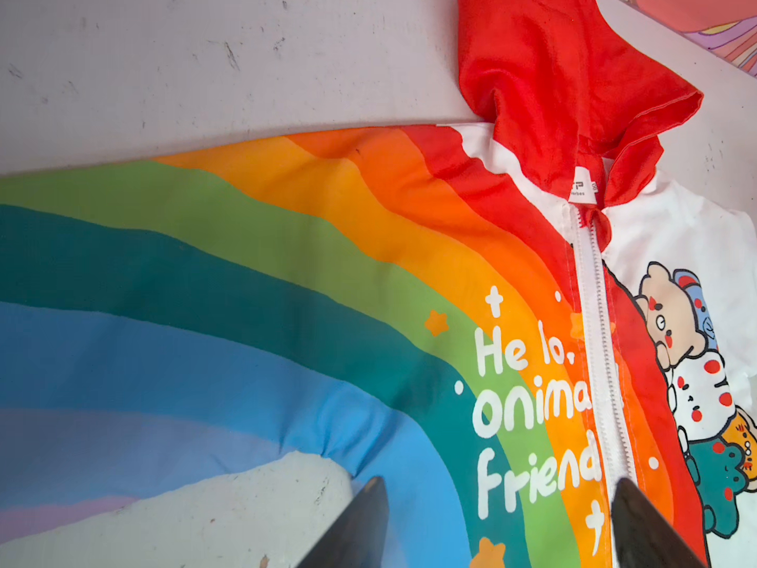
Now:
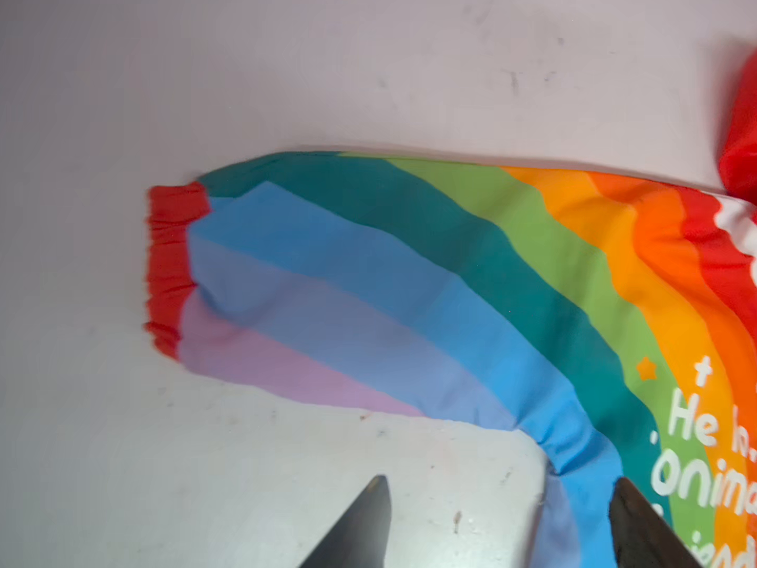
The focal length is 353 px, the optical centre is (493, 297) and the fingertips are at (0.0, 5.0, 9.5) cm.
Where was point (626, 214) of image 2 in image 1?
[343, 170]
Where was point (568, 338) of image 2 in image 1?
[309, 328]
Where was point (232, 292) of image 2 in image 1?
out of view
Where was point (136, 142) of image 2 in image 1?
out of view
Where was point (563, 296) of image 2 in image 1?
[294, 284]
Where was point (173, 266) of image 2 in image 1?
out of view
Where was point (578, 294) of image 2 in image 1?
[308, 275]
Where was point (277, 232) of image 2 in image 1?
out of view
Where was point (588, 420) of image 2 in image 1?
[378, 402]
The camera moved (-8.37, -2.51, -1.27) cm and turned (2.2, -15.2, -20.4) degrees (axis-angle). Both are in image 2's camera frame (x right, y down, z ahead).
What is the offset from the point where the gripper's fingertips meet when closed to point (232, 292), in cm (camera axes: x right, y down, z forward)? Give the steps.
Match in image 1: out of view, so can't triangulate
Depth ≈ 15.9 cm
Right of the camera = (x - centre x) × depth / focal length = (232 - 493) × 15.9 / 353 = -11.8 cm
Down from the camera = (y - centre y) × depth / focal length = (292 - 297) × 15.9 / 353 = -0.2 cm
Offset = (right, down, depth) - fingertips = (-11.8, -0.2, 15.9) - (0.0, 5.0, 9.5) = (-11.8, -5.2, 6.4) cm
Would the fingertips close on that exact spot? no
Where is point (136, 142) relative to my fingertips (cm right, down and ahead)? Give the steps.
Match in image 1: out of view, so can't triangulate
Depth ≈ 17.1 cm
Right of the camera ≈ -17.4 cm
Down from the camera ≈ -7.1 cm
Offset = (right, down, depth) - fingertips = (-17.4, -7.1, 17.1) - (0.0, 5.0, 9.5) = (-17.4, -12.1, 7.6) cm
Would the fingertips close on that exact spot? no
